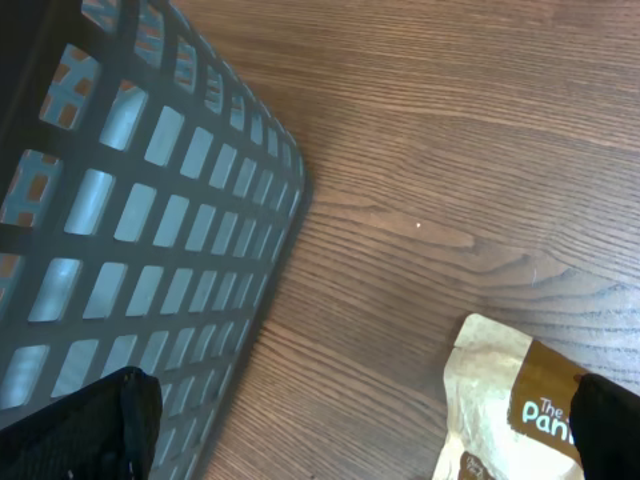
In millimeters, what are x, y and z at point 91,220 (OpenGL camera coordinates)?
(-90, 8, -179)

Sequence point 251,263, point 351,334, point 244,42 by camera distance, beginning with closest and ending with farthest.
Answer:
1. point 251,263
2. point 351,334
3. point 244,42

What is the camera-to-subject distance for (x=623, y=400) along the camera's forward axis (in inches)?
2.89

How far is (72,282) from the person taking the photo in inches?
7.15

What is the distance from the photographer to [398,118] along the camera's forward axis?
35.4cm

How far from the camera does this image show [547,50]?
0.311 meters

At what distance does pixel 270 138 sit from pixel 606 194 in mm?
231

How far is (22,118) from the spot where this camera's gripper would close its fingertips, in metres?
0.134

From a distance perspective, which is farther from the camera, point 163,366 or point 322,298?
point 322,298

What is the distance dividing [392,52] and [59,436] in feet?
1.198

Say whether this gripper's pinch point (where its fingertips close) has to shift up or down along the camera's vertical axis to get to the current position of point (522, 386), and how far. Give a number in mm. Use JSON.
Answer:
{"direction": "down", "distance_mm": 53}

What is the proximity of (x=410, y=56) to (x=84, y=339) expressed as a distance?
0.310 m

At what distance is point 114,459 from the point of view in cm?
8.7

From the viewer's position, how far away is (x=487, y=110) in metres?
0.324

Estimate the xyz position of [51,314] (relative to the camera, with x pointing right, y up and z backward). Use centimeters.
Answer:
(-10.4, -2.9, -17.9)

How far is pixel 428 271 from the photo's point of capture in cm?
32.5

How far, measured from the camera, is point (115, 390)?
0.087m

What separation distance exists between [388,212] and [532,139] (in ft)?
0.397

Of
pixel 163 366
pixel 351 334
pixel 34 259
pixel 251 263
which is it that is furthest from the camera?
pixel 351 334

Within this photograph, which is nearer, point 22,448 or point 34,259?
point 22,448

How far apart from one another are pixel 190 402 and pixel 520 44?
354 mm

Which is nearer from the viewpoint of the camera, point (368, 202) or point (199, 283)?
point (199, 283)

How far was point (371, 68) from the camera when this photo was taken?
372 mm

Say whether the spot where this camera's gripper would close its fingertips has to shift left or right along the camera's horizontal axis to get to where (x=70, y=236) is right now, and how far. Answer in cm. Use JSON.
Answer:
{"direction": "left", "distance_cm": 10.3}

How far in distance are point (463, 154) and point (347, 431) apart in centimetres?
23.3

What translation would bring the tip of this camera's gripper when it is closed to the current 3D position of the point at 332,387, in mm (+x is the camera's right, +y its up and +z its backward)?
(3, -83, -249)

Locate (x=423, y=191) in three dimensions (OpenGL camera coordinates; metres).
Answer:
(0.082, 0.038, -0.336)
